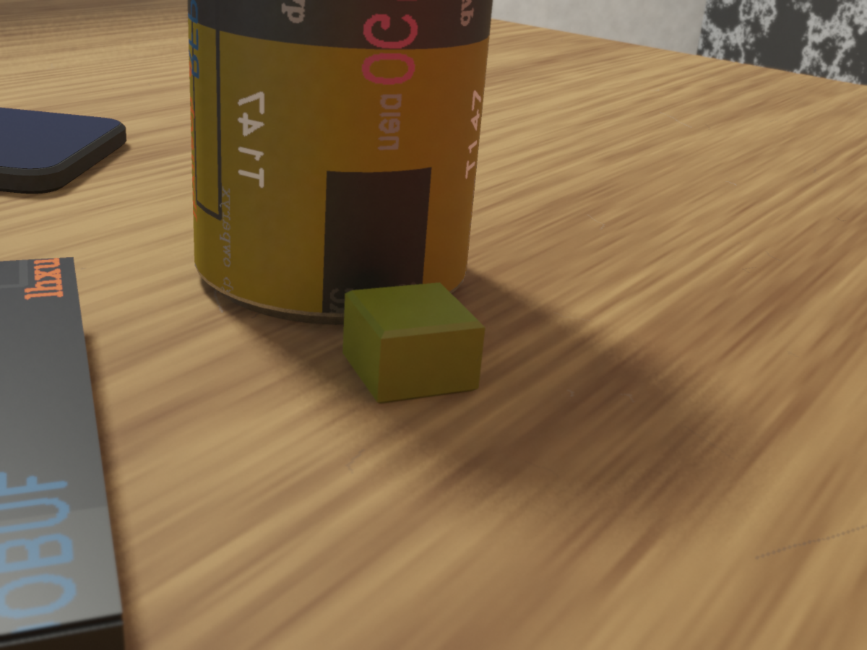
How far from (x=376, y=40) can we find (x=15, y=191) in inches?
6.20

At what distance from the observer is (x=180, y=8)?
26.82 inches

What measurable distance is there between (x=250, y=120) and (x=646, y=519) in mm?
123

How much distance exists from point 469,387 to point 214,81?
91 millimetres

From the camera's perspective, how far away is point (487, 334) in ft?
0.82

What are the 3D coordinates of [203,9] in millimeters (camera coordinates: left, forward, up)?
(52, 226, 71)

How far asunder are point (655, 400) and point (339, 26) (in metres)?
0.11

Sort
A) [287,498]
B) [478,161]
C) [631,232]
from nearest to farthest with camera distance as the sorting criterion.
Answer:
[287,498] → [631,232] → [478,161]

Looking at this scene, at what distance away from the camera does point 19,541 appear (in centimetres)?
14.1

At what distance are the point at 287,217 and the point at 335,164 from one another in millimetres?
17

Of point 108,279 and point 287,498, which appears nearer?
point 287,498

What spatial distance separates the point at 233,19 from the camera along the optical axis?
21.9 cm

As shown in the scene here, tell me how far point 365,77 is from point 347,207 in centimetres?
3.0

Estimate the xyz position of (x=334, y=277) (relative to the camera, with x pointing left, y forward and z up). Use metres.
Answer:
(0.023, 0.238, 0.011)

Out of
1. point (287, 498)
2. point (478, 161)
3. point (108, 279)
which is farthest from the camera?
point (478, 161)

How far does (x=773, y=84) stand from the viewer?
594 millimetres

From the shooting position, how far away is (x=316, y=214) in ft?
0.76

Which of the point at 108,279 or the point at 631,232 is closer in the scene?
the point at 108,279

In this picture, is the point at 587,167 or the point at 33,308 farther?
the point at 587,167

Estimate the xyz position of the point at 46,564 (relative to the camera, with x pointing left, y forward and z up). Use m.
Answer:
(0.053, 0.137, -0.033)

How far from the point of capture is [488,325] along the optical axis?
25.5cm

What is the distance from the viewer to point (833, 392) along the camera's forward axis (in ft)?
0.77

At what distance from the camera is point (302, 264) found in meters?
0.24
